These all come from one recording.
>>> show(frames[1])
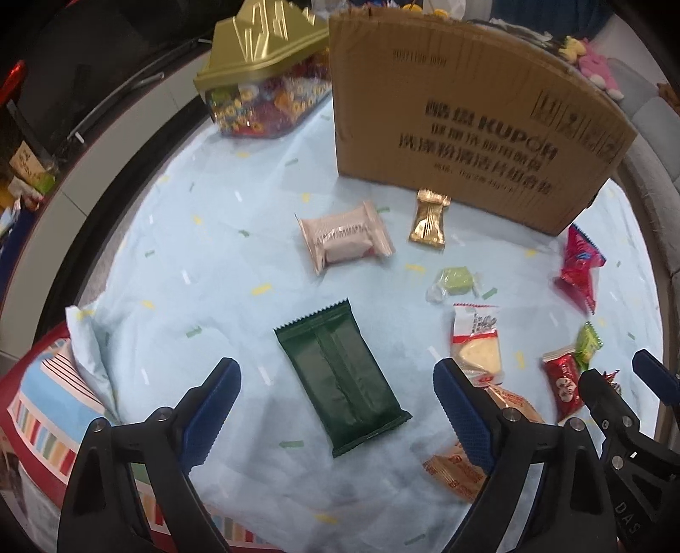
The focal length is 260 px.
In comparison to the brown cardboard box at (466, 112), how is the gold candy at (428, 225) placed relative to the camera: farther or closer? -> Farther
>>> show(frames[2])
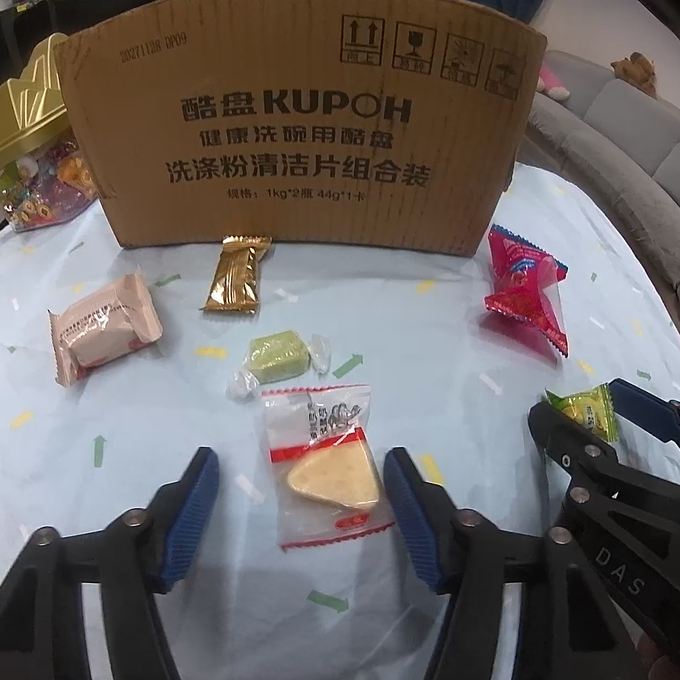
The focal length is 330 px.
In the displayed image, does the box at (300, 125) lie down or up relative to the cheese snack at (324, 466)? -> Up
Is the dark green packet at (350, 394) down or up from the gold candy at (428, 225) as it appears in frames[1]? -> Down
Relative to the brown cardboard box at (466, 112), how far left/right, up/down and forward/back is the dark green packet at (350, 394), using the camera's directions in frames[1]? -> 7.8 centimeters to the left, then 18.2 centimeters down, then 2.3 centimeters forward
